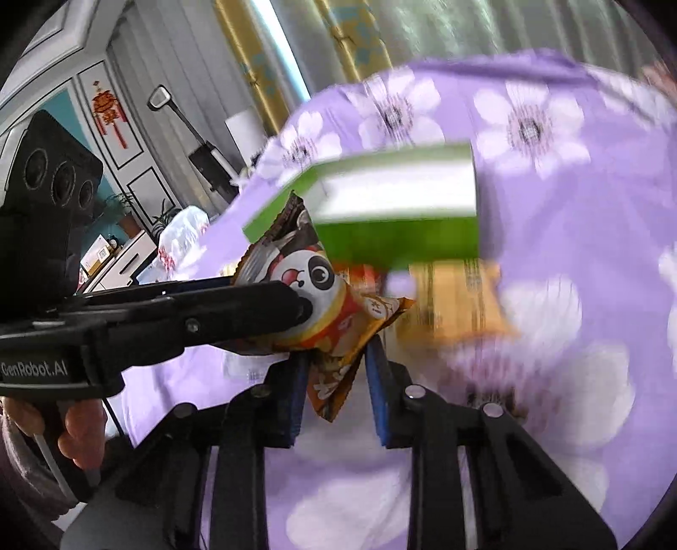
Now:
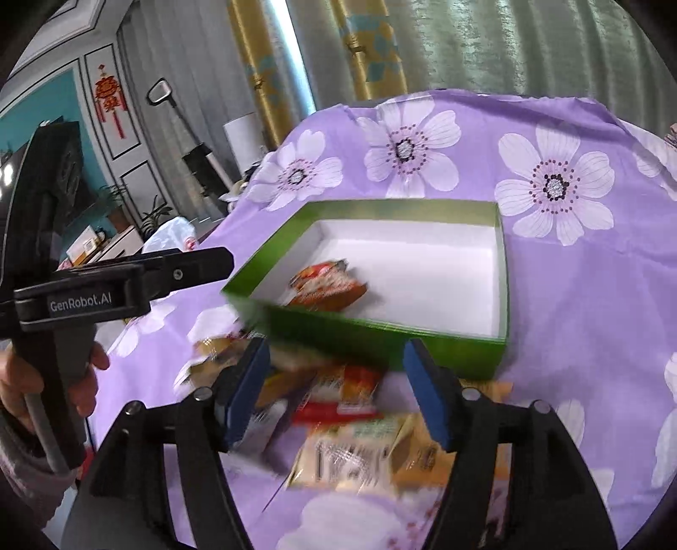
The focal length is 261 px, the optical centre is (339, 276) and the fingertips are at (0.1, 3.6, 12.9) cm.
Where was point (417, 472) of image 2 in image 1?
[421, 331]
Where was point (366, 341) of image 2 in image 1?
[367, 240]
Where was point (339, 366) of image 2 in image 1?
[346, 267]
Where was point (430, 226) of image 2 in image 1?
[415, 169]
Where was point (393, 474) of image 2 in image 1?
[399, 339]
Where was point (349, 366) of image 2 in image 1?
[352, 267]
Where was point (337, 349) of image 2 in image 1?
[344, 255]
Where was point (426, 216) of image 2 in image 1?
[412, 160]
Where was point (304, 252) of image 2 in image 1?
[311, 205]
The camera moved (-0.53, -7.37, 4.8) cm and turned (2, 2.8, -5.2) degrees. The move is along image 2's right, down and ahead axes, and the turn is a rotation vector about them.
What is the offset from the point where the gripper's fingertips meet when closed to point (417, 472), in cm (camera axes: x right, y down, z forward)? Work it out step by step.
In image 1: (421, 331)
Lens distortion: too large to triangulate
Estimated depth: about 12.1 cm
Right of the camera: about 4.8 cm
Down from the camera: about 12.1 cm
From the fingertips = (right, down, depth) - fingertips = (4.8, 12.1, 12.1) - (0.1, 3.6, 12.9) = (4.7, 8.5, -0.8) cm
If I closed now, would that point be between the fingertips? no
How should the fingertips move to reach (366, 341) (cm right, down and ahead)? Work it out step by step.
In image 1: (367, 240)
Lens distortion: small
With the camera's turn undone = (367, 240) rotated by (-2, -2.8, 5.2) degrees = (357, 251)
Disparity in y = 251 - 341 = -90 px
Pixels from centre = 251 - 276 = -25 px
Depth = (focal length * move down - pixels from centre * move ahead) / disparity = (261 * (-7.37) - (-25) * 4.8) / (-90) = (-1923.57 - (-120)) / (-90) = -1803.57 / (-90) = 20.0 cm
Right of the camera = (x - centre x) * depth / focal length = (366 - 339) * 20.0 / 261 = 2.1 cm
Down from the camera = (y - centre y) * depth / focal length = (341 - 276) * 20.0 / 261 = 5.0 cm
From the fingertips = (right, down, depth) - fingertips = (2.1, 5.0, 20.0) - (0.1, 3.6, 12.9) = (2.0, 1.4, 7.1) cm
If I closed now, would that point be between the fingertips? no
